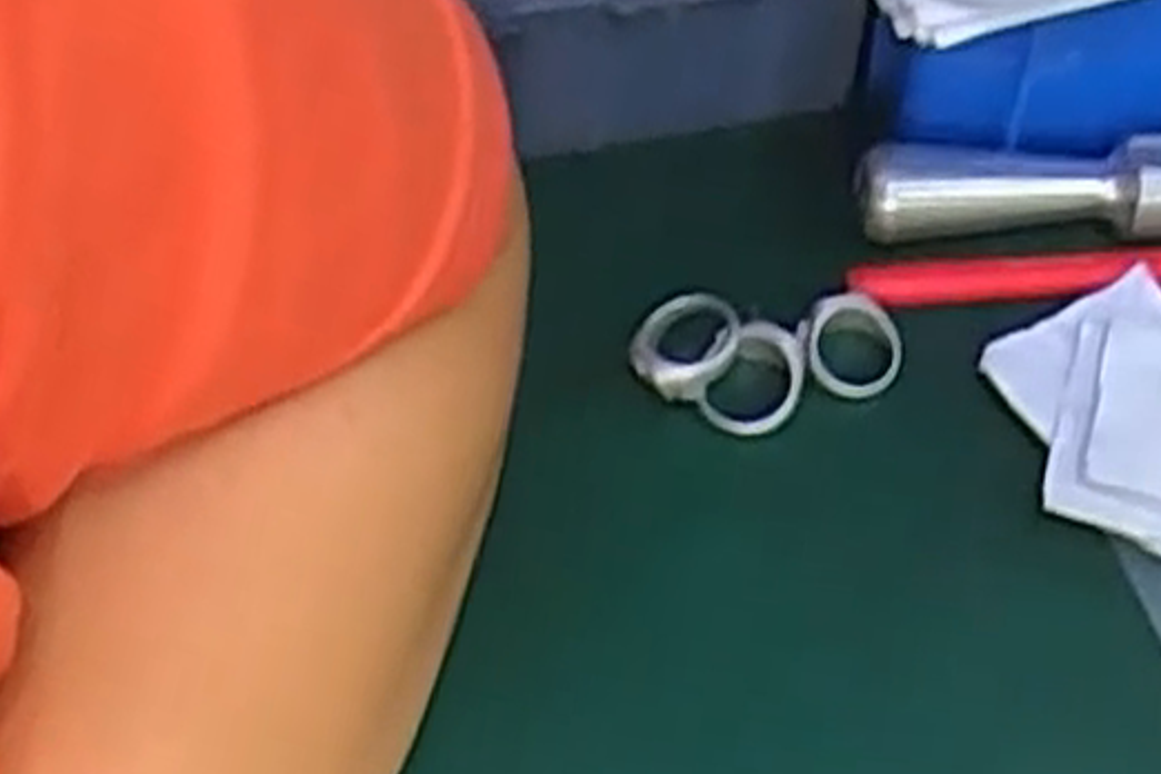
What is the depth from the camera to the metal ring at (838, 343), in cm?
36.6
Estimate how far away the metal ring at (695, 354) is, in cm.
36.6
